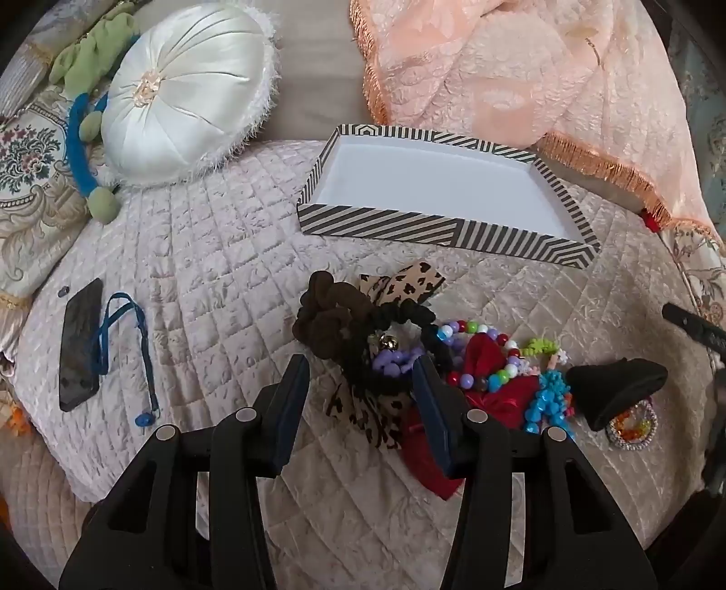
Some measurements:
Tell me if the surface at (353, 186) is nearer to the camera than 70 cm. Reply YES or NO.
YES
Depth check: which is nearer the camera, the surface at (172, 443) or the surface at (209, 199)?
When the surface at (172, 443) and the surface at (209, 199) are compared by distance to the camera, the closer is the surface at (172, 443).
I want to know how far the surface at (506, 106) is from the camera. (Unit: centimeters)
From the look of it, the surface at (506, 106) is 31.4 cm from the camera.
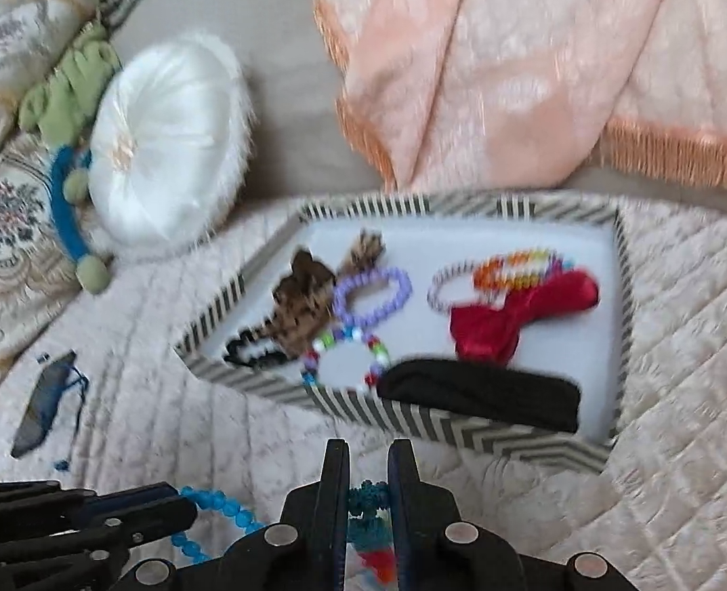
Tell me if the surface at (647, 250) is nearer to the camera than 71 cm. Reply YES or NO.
YES
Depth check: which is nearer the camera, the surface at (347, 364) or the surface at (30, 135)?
When the surface at (347, 364) and the surface at (30, 135) are compared by distance to the camera, the closer is the surface at (347, 364).
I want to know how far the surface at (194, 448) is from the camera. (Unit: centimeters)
From the look of it, the surface at (194, 448) is 27.9 cm from the camera.
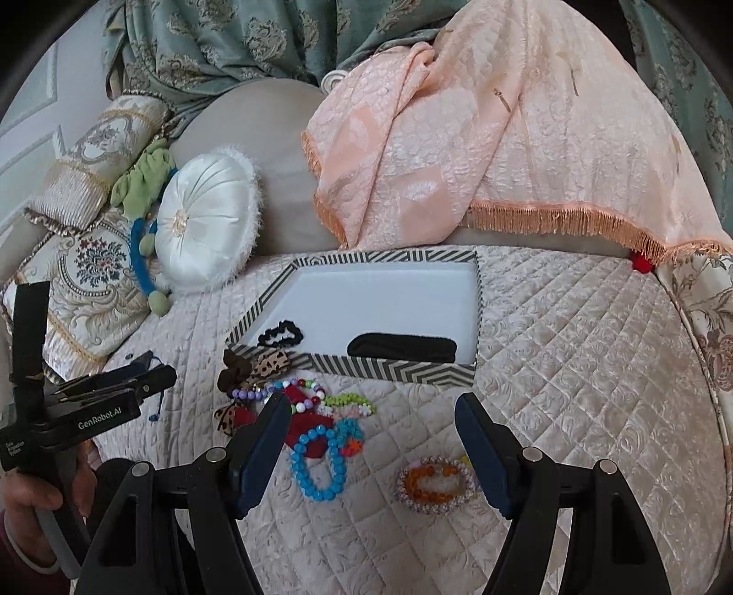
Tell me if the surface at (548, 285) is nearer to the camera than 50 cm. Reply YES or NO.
YES
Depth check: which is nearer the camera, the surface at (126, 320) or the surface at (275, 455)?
When the surface at (126, 320) and the surface at (275, 455) are compared by distance to the camera, the closer is the surface at (275, 455).
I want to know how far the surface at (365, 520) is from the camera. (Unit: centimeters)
From the look of it, the surface at (365, 520) is 18.9 cm from the camera.
